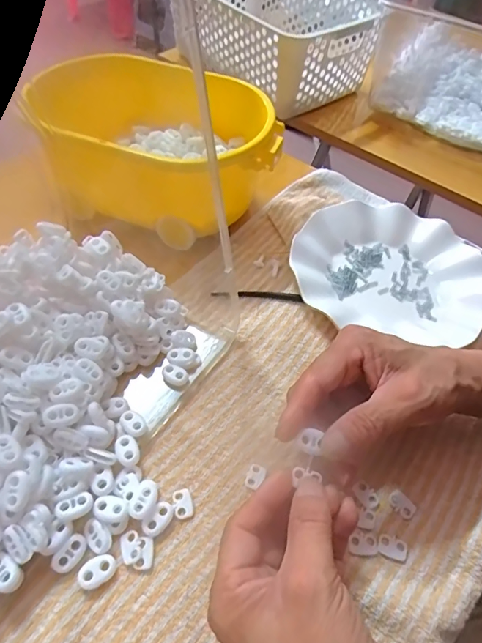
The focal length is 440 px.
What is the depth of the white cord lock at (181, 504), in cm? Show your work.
Edge pixels: (179, 489), (186, 520)
Real size ≈ 2.1 cm
Apparent size = √((186 − 179)² + (520 − 489)²) = 32 px
Depth = focal length × real size / apparent size = 440 × 2.1 / 32 = 28.9 cm
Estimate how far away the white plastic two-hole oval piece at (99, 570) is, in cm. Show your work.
Edge pixels: (78, 584), (115, 559)
Real size ≈ 2.7 cm
Apparent size = √((115 − 78)² + (584 − 559)²) = 45 px
Depth = focal length × real size / apparent size = 440 × 2.7 / 45 = 26.4 cm
